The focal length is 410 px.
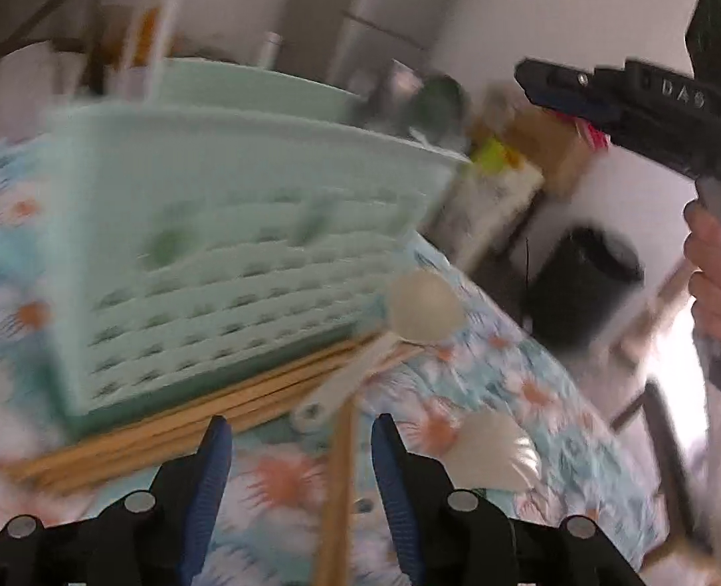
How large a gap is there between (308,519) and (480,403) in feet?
0.520

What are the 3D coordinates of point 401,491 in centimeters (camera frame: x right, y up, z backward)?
(1.0, -4.4, -8.3)

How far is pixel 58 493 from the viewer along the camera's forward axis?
0.109 meters

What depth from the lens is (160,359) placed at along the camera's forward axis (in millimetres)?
142

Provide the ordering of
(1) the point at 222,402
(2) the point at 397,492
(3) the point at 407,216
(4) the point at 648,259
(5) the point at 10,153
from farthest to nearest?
(4) the point at 648,259, (5) the point at 10,153, (3) the point at 407,216, (1) the point at 222,402, (2) the point at 397,492

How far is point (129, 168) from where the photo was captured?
0.268 feet

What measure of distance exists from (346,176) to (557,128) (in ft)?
5.269

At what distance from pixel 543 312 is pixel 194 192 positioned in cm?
159.7

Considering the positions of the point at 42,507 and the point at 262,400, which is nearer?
the point at 42,507

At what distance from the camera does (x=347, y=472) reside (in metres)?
0.179

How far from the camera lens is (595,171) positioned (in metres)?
1.567

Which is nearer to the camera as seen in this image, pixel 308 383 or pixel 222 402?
pixel 222 402

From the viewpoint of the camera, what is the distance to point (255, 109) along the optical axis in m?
0.166

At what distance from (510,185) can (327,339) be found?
4.709 ft

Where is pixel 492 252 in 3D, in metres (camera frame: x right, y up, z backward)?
(0.652, 0.206, -1.931)

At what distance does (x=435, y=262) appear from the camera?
401mm

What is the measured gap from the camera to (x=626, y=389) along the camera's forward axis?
1584 millimetres
